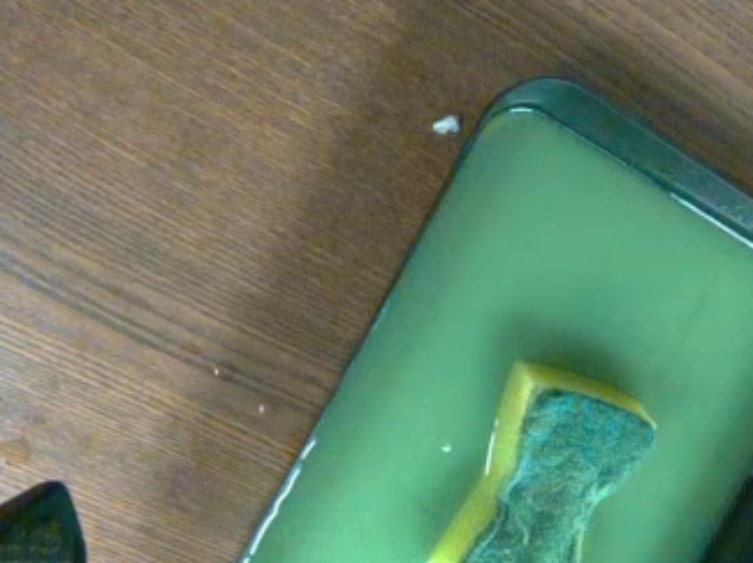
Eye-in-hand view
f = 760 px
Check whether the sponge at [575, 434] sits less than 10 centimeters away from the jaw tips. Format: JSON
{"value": false}
